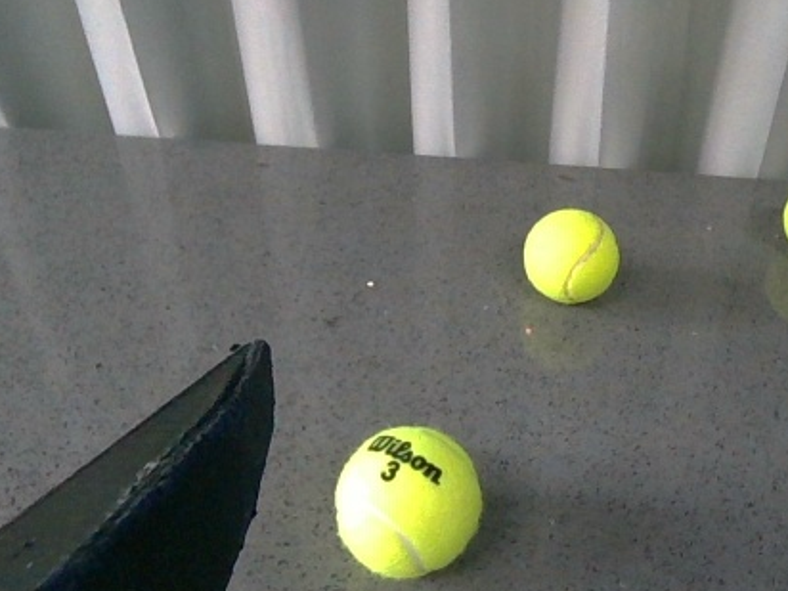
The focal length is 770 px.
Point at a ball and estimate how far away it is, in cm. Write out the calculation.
Pixel: (406, 488)
Edge pixels: (408, 427), (408, 578)
Apparent size = 578 - 427 = 151 px
Real size ≈ 6.6 cm
Depth = focal length * real size / apparent size = 770 * 6.6 / 151 = 33.7 cm
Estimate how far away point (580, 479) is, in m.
0.417
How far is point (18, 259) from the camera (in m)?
0.569
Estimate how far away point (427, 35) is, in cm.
66.3
